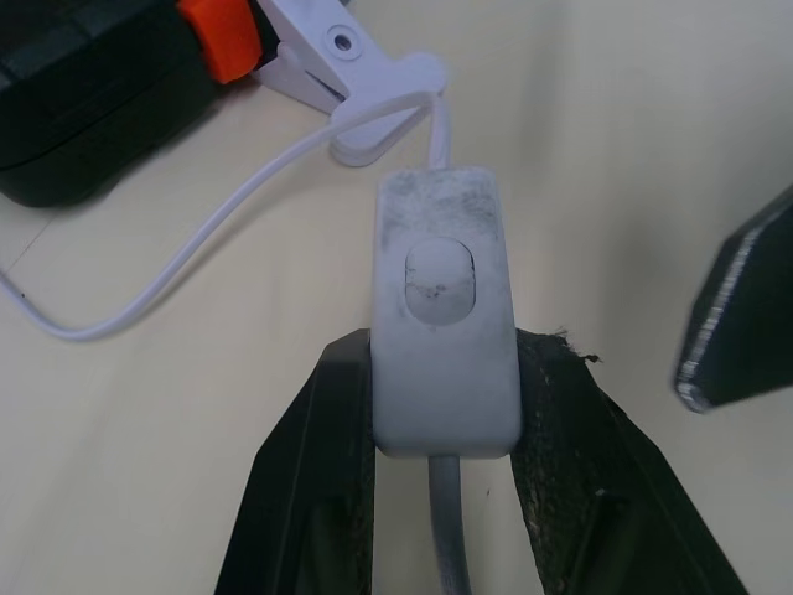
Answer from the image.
Give me the width of the switch, please. [meters] Leave out the unit.

0.012

How far is the switch from where the picture was taken in meters? Leave out the unit.

0.080

